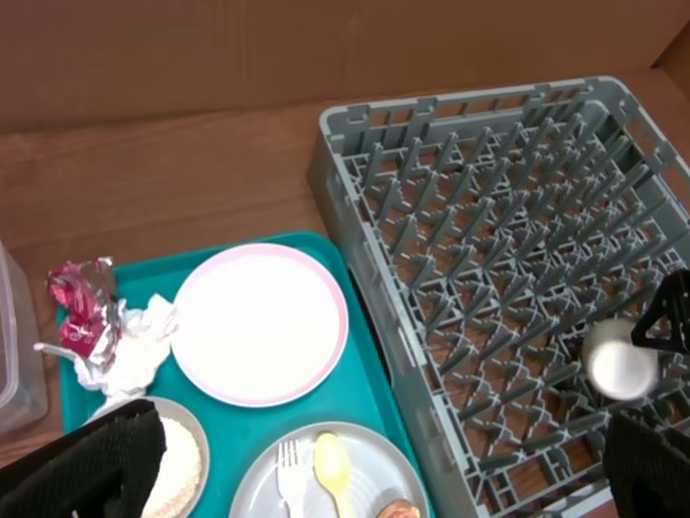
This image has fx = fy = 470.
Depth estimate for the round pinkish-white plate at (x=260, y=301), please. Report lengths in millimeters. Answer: 527 mm
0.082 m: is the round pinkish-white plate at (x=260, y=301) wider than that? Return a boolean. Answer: True
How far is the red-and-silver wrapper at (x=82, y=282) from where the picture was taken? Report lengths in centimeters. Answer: 44.5 cm
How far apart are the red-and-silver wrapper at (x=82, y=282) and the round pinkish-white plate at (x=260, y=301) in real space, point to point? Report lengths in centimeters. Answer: 17.3 cm
